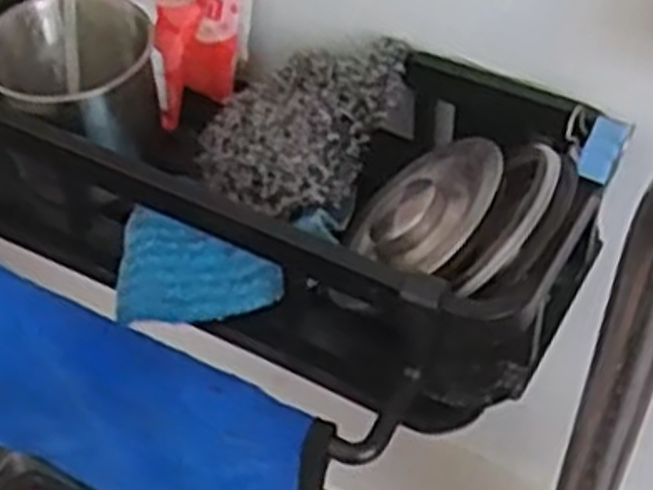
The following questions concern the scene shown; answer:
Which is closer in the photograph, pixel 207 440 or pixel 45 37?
pixel 207 440

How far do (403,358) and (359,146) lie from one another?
107 millimetres

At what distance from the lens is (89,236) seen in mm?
477

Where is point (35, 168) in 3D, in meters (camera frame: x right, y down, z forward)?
(-0.130, -0.034, 0.489)

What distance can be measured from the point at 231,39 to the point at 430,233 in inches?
5.97

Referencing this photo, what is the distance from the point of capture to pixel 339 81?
1.512 feet

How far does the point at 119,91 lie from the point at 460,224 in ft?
0.500

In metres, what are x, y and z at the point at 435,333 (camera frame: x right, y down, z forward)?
(0.037, 0.031, 0.379)

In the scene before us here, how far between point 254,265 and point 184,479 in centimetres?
9.0

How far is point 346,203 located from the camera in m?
0.457

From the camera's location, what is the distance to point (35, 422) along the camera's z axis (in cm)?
47.2

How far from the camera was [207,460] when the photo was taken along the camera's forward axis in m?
0.408

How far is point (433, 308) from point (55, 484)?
1.250 feet

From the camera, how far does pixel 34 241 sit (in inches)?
19.86

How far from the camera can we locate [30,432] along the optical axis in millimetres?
483

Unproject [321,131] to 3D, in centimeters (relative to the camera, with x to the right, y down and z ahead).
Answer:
(-0.2, -4.6, 44.6)

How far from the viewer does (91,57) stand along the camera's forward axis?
489 mm

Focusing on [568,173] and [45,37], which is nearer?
[568,173]

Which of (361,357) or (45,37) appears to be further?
(45,37)

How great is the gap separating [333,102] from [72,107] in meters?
0.109

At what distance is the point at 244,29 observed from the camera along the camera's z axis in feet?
1.649
